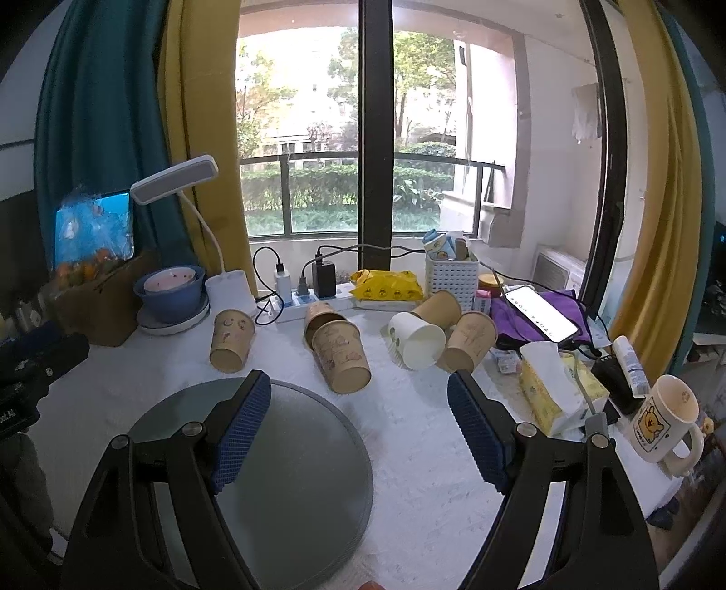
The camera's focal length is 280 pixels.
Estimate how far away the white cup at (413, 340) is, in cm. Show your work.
Physical size ≈ 6.8 cm
Endpoints: (402, 363), (424, 320)
Apparent size = √((424 − 402)² + (363 − 320)²) = 48 px
Depth = focal length × physical size ÷ apparent size = 280 × 6.8 ÷ 48 = 39.7 cm
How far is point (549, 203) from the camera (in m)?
1.842
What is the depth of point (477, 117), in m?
1.844
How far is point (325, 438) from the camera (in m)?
0.290
